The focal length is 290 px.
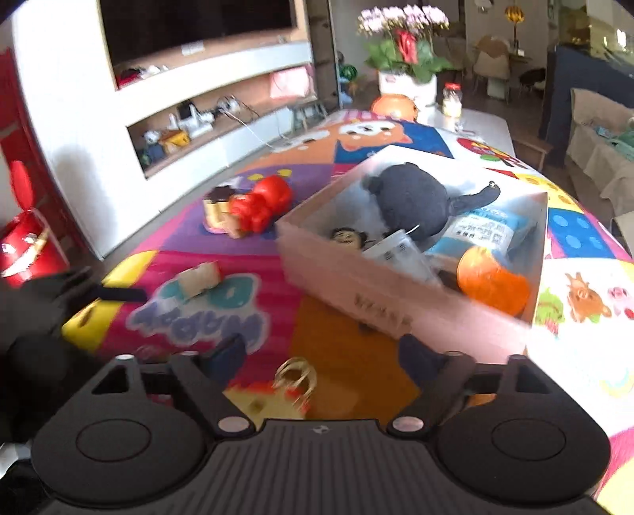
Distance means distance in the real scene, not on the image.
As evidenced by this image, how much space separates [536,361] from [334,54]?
3034 mm

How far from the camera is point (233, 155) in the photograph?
1803mm

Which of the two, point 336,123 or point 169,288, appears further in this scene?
point 336,123

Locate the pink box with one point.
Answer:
[380,293]

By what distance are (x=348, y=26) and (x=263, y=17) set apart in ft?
4.463

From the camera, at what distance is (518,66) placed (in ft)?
7.937

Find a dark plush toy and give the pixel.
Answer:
(412,202)

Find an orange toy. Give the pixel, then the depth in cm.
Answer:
(493,283), 18.0 cm

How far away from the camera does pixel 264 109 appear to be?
1.962 m

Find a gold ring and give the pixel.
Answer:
(295, 376)

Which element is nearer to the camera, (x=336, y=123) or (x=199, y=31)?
(x=336, y=123)

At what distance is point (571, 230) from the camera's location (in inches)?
10.69

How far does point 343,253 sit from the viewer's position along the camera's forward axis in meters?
0.195

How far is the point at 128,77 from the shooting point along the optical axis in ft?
3.459

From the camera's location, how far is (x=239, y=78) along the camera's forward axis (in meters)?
1.627

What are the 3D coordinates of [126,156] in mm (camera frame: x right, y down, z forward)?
(-1003, -571, 1216)

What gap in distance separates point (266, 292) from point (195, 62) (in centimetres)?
175.6

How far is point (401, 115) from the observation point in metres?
0.778

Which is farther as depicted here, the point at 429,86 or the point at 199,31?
the point at 199,31

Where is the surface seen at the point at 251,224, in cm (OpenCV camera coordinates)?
(-7.5, -4.6, 31.7)

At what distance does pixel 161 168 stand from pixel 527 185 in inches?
65.84
